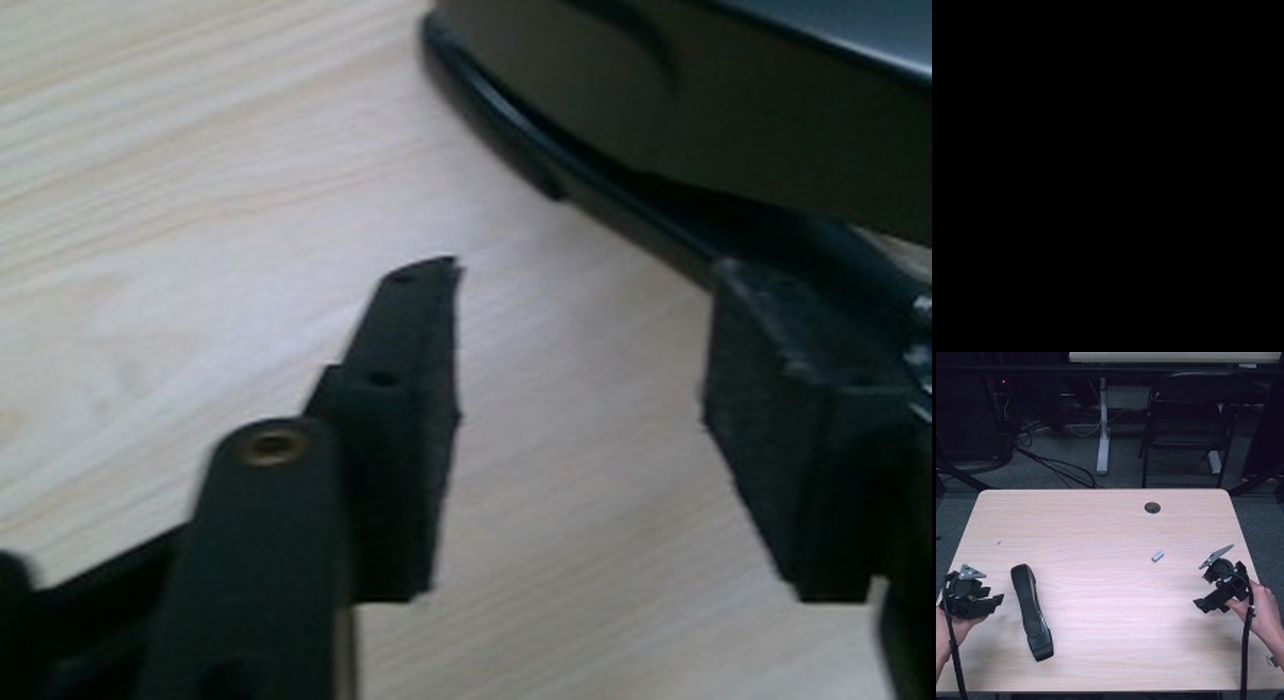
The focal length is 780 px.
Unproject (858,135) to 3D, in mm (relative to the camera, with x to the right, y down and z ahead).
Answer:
(57, -31, 107)

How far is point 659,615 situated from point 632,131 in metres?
0.092

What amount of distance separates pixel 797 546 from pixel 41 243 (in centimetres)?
17.5

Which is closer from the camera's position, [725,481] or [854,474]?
[854,474]

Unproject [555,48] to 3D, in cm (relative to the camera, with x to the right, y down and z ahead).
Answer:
(1.7, -5.6, 14.2)

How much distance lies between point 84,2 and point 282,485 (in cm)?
18.6

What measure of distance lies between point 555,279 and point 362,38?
0.264 ft

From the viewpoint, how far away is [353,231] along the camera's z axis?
0.179 metres

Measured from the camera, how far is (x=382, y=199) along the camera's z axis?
181 millimetres

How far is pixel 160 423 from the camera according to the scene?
0.171 metres

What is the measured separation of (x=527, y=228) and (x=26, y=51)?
0.135 meters

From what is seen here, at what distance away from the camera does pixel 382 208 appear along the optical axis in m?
0.180

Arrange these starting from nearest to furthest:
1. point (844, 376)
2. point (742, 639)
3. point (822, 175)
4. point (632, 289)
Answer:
point (844, 376) → point (822, 175) → point (742, 639) → point (632, 289)

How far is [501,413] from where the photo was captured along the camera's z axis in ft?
0.539

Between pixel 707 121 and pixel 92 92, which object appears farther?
pixel 92 92

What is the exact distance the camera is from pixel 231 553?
63mm

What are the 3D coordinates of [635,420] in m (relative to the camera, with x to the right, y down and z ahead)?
(0.035, 0.015, 0.161)

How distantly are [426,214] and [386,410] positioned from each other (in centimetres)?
10.6

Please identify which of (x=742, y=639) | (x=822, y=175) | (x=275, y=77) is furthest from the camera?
(x=275, y=77)

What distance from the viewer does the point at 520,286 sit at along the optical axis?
17.2 centimetres

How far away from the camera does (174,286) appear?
0.588 ft

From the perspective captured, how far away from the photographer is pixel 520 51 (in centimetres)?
15.2

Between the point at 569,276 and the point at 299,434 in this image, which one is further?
the point at 569,276
